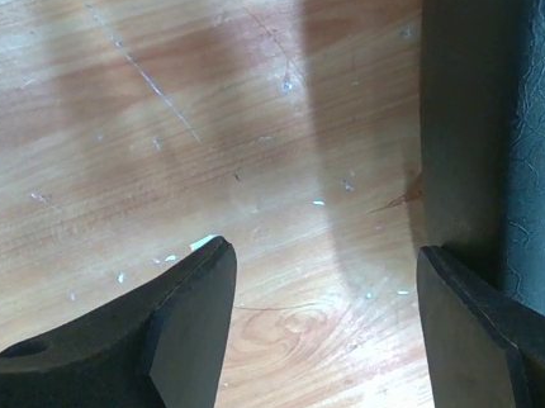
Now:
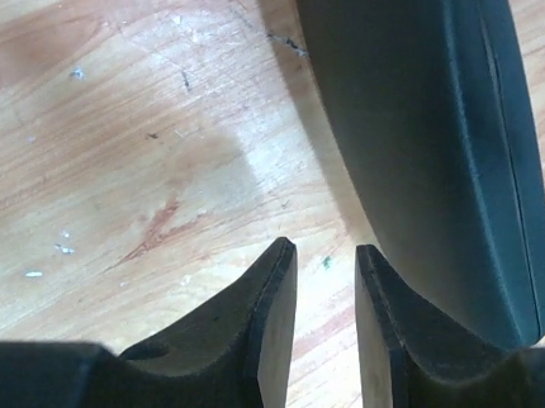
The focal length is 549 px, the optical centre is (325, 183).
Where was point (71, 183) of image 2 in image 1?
[372, 128]
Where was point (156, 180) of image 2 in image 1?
hidden
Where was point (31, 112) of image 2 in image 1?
[363, 59]
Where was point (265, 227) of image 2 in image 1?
hidden
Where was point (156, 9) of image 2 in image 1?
out of view
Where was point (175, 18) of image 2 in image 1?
out of view
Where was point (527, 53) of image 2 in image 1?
out of view
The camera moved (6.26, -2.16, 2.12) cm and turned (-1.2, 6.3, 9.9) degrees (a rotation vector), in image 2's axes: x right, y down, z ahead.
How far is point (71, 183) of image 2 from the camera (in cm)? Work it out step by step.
Match in image 1: (372, 128)
Lens distortion: small
With the camera's turn undone = (372, 128) rotated by (1.2, -6.3, -9.9) degrees = (301, 114)
Shift in x = 301 - 71 = 230 px
Pixels from centre = 301 - 325 = -24 px
Depth = (focal length * move right - pixels from centre * move ahead) / shift = (549 * 6.26 - (-24) * 2.12) / 230 = (3436.74 - (-50.88)) / 230 = 3487.62 / 230 = 15.2 cm
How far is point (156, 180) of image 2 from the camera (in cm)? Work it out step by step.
Match in image 1: hidden, so can't triangulate
Depth ≈ 16.3 cm
